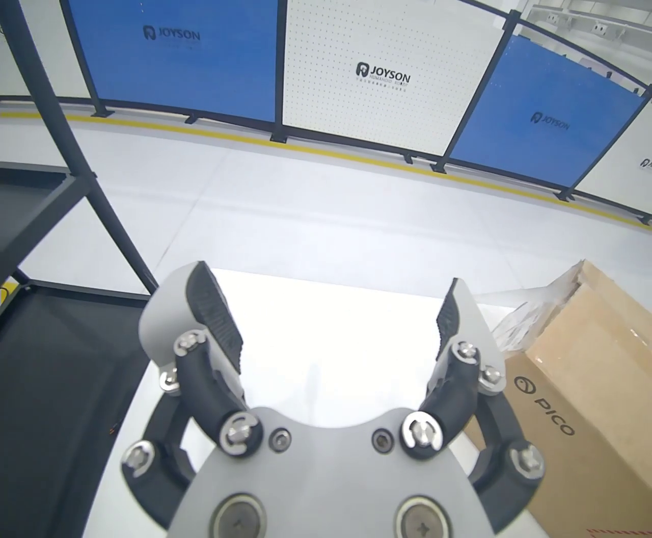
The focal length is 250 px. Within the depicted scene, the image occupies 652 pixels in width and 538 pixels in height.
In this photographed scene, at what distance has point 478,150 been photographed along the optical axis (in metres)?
2.217

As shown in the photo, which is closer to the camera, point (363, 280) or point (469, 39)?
point (363, 280)

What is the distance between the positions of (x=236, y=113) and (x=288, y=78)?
52.6 centimetres

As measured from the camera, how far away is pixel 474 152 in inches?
87.90

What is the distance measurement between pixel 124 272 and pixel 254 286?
1035 millimetres

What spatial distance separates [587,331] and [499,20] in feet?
7.690

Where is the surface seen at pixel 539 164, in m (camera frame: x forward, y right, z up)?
(2.285, 2.040, 1.032)

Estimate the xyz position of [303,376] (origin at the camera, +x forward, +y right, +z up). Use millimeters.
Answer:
(320, -38, -143)

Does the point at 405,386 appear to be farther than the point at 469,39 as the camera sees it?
No

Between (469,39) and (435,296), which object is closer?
(435,296)

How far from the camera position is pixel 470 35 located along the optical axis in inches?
61.55

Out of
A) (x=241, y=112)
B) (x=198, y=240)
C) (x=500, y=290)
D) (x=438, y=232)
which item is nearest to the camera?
(x=198, y=240)

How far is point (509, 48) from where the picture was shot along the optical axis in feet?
5.232

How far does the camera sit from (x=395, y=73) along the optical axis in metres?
1.762

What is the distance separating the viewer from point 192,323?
0.078m

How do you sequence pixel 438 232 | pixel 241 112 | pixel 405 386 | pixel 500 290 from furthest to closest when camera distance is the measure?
pixel 241 112, pixel 438 232, pixel 500 290, pixel 405 386

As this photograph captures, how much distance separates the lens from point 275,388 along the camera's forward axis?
305 mm

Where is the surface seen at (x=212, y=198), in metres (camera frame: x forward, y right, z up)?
(1.475, -0.736, 0.433)

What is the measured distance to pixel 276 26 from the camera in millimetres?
1550

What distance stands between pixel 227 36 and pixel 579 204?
3.820 m

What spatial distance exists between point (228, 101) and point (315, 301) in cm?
222.2

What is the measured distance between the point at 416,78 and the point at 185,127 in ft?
6.204

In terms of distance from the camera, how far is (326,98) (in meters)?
1.901
